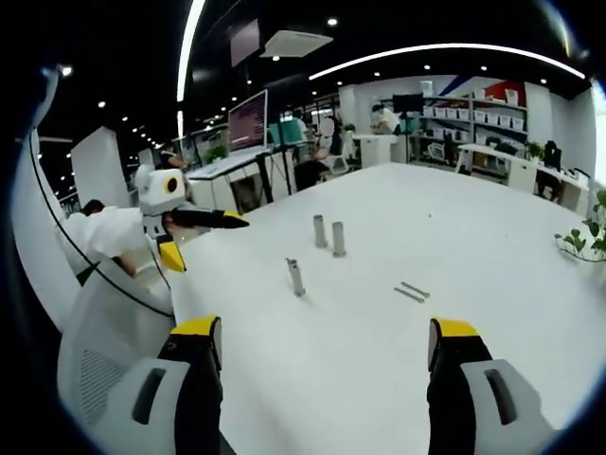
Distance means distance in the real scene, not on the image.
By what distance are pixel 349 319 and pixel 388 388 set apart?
110 mm

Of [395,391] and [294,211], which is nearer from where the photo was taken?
[395,391]

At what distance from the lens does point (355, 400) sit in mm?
149

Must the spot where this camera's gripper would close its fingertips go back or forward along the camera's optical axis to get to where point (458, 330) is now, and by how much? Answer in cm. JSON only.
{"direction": "back", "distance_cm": 2.0}

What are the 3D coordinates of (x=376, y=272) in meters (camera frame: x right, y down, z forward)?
(0.101, 0.068, 0.322)

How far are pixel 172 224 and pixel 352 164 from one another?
143.60 inches

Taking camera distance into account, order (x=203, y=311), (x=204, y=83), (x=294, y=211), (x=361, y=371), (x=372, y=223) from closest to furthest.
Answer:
(x=361, y=371) < (x=203, y=311) < (x=372, y=223) < (x=294, y=211) < (x=204, y=83)

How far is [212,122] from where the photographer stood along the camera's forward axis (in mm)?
4296

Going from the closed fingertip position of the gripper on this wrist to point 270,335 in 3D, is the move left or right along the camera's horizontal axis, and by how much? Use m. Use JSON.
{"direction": "left", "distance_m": 0.066}

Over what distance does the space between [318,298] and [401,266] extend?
0.152 meters

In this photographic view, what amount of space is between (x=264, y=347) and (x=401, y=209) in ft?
1.545

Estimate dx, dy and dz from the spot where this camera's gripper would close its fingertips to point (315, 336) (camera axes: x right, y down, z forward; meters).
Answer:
(-0.005, 0.072, 0.107)

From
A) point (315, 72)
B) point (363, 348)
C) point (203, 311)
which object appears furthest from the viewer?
point (315, 72)

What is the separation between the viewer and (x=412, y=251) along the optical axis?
353 mm

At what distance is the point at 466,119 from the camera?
10.983ft

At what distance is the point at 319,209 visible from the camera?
590 millimetres

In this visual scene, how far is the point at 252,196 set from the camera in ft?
7.997

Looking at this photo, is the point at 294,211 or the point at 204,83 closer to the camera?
the point at 294,211

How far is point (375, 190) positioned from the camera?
685mm

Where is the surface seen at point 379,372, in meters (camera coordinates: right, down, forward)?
(0.069, 0.154, 0.174)

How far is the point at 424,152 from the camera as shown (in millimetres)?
3956

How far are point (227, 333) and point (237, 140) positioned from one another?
830mm

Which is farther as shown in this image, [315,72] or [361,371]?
[315,72]

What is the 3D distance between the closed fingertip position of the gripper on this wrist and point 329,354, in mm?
117

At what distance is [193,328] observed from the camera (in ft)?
0.365

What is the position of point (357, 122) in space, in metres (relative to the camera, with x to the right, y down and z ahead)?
(1.257, -3.327, 5.395)

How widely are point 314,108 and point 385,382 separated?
20.649ft
